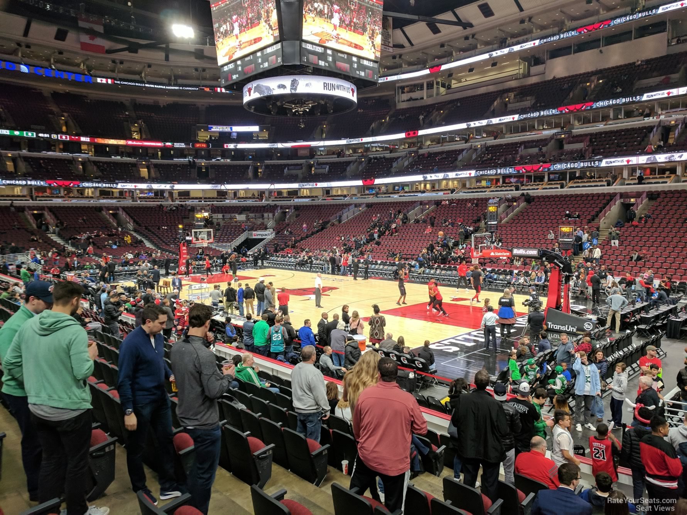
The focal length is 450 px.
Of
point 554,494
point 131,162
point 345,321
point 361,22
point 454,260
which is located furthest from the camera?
point 131,162

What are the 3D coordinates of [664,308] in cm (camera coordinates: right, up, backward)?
(1019, -162, -1425)

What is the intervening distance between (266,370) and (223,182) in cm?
4035

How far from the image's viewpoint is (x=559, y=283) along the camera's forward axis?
13.9m

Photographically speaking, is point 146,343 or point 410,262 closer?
point 146,343

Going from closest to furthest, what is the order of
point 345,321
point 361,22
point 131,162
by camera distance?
point 345,321, point 361,22, point 131,162

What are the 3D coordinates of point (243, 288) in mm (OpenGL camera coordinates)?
(-3762, -1174, -16984)

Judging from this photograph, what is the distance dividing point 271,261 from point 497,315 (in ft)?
82.6

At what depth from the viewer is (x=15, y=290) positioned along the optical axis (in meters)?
13.0

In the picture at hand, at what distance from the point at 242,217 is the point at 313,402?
44.9 m

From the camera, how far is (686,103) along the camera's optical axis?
2825 cm

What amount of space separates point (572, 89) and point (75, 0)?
113 ft

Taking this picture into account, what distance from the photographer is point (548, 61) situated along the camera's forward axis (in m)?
35.0

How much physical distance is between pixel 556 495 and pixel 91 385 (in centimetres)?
453

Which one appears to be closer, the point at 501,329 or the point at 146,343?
the point at 146,343

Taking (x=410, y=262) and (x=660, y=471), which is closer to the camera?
(x=660, y=471)

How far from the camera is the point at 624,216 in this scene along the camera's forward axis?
2748 cm

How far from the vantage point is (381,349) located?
28.7 feet

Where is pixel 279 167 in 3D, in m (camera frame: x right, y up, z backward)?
(-7.20, 10.09, -50.53)

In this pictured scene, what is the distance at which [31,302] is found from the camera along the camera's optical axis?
3.47 meters

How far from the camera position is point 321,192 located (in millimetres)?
49062

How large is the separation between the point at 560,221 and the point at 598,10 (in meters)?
15.0

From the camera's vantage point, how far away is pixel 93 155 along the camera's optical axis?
140 ft
